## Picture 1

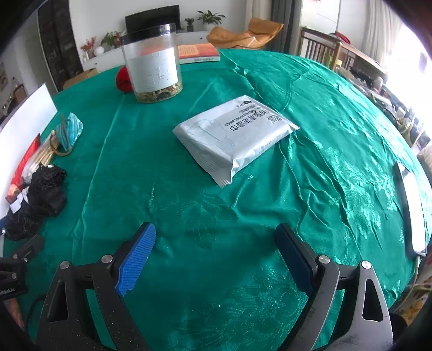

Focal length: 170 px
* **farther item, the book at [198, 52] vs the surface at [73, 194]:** book at [198, 52]
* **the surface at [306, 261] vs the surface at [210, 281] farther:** surface at [210, 281]
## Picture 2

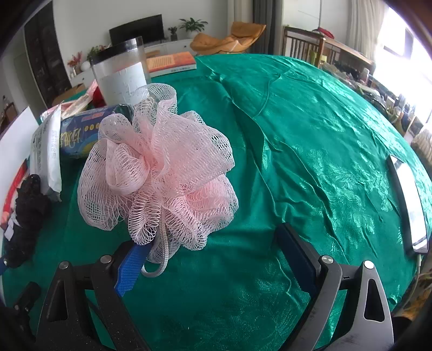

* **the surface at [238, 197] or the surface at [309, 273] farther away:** surface at [238, 197]
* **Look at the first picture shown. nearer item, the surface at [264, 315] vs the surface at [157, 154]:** surface at [264, 315]
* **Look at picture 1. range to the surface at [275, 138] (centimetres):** 15
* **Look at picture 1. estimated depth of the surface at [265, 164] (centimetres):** 15
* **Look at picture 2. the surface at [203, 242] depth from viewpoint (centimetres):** 9
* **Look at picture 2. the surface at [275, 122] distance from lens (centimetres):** 20
